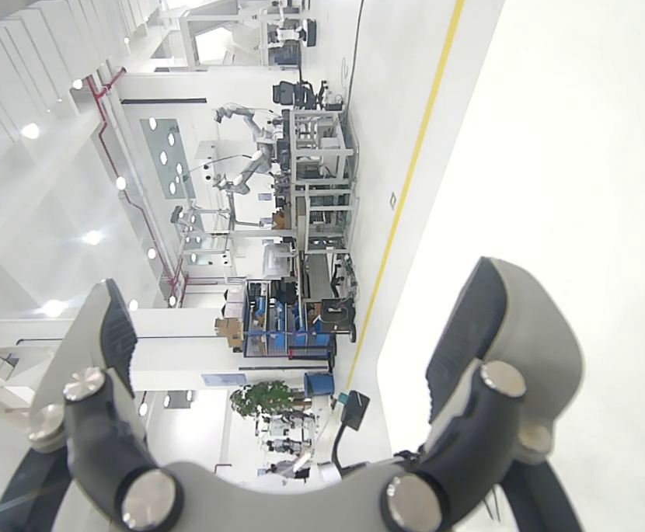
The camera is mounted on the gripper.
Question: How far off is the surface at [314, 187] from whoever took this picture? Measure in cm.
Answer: About 458.3 cm from the camera.

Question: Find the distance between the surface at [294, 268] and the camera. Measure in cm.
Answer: That's 501.5 cm.

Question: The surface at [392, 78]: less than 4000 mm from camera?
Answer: Yep

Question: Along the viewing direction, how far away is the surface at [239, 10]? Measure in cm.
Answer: Looks like 578.7 cm.

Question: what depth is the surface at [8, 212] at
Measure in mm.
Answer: Roughly 3600 mm.

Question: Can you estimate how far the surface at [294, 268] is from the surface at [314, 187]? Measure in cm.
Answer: I get 119.4 cm.

